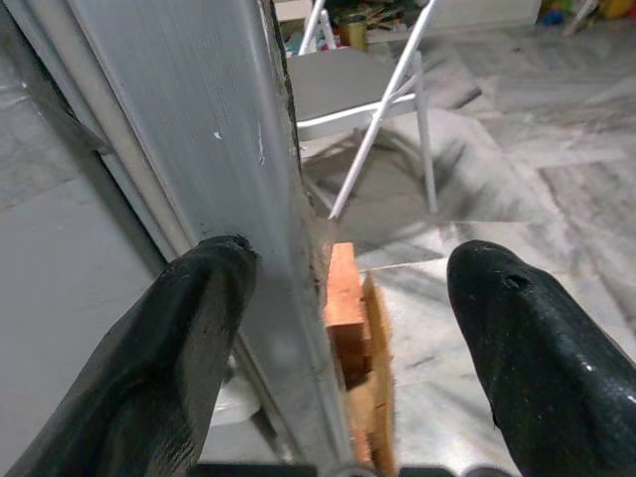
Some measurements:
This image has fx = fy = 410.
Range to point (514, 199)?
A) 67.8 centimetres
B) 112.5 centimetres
B)
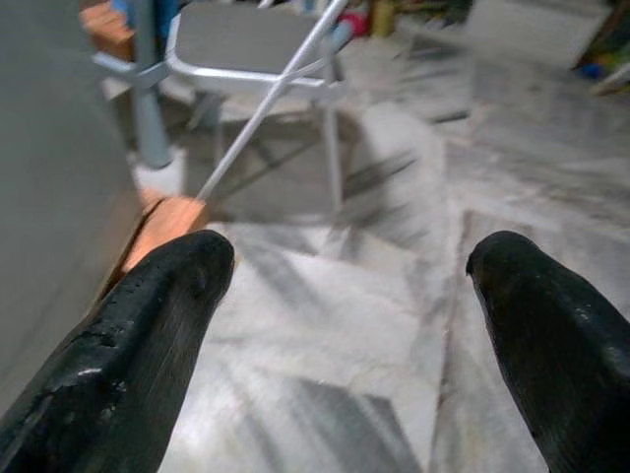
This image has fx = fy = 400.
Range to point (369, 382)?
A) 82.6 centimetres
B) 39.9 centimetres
A)
